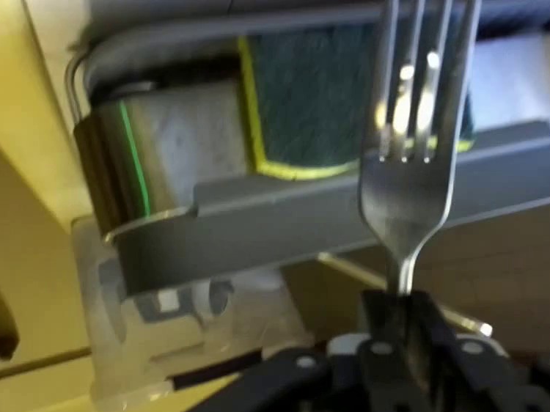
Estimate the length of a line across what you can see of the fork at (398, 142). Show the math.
Real size: about 2.6 cm
Endpoints: (364, 137), (456, 151)
Size in the image = sqrt((456 - 364)^2 + (151 - 137)^2) = 93 px
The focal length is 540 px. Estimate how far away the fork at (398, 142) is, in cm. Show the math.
Distance from the camera = focal length * real size / size in the image = 540 * 2.6 / 93 = 15.1 cm
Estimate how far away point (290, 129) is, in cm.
27.5
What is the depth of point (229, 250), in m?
0.28
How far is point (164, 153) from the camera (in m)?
0.27
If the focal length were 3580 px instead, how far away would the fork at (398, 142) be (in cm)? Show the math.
Distance from the camera = focal length * real size / size in the image = 3580 * 2.6 / 93 = 100.1 cm
